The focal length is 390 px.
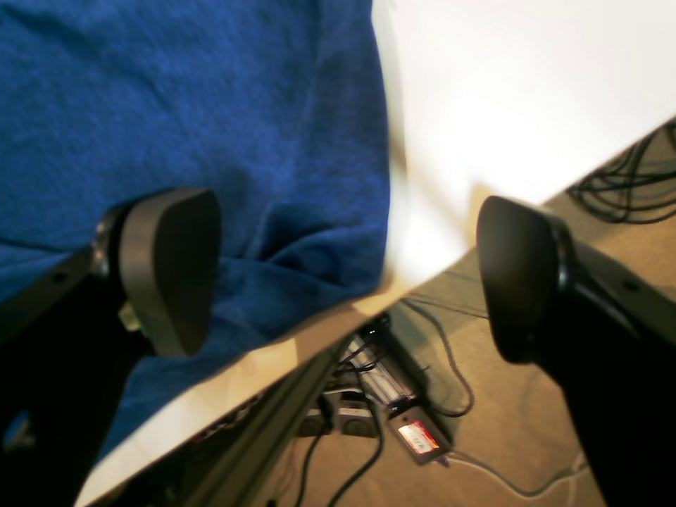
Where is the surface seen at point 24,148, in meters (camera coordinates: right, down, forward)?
(-0.146, -0.049, 0.181)

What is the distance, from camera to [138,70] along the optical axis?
0.514ft

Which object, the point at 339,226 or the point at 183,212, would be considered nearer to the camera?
the point at 183,212

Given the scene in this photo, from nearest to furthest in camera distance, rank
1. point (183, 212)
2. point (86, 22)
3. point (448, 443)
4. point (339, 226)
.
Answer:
1. point (183, 212)
2. point (339, 226)
3. point (86, 22)
4. point (448, 443)

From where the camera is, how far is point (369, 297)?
145 mm

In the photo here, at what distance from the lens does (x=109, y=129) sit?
16.6 cm

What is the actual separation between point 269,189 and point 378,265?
0.042 meters

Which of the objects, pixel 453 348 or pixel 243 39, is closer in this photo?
pixel 243 39

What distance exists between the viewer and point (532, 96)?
0.127 meters

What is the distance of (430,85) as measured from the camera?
13.5cm

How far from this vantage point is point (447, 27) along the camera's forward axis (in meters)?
0.130

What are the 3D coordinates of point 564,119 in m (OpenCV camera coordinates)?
(0.075, -0.044, 0.126)

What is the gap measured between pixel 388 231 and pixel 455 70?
0.196ft

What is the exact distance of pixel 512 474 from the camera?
0.940 m

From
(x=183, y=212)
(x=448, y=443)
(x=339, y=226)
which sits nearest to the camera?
(x=183, y=212)

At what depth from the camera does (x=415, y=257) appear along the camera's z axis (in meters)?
0.146

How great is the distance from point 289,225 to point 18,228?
159 millimetres

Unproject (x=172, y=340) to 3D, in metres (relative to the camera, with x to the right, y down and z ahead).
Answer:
(-0.034, 0.018, 0.080)

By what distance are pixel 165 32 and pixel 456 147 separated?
120mm

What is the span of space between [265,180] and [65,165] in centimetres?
11.4

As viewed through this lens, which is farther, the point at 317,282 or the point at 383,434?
the point at 383,434

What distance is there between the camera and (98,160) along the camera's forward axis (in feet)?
0.557

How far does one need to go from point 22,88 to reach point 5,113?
0.017 metres
